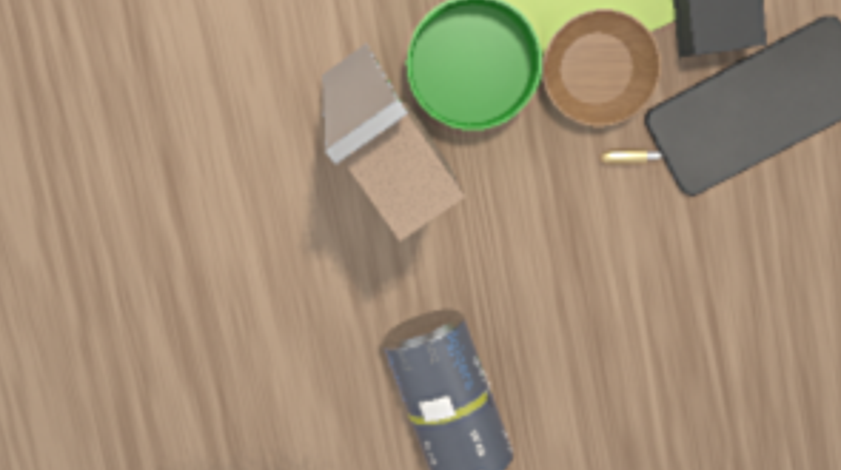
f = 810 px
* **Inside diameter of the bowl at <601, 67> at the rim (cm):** 8.2 centimetres
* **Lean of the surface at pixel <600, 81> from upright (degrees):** 90°
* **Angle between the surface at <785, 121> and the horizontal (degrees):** 0°
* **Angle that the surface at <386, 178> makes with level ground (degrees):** 0°
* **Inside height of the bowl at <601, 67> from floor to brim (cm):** 1.7 centimetres
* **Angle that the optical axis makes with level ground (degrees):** 80°
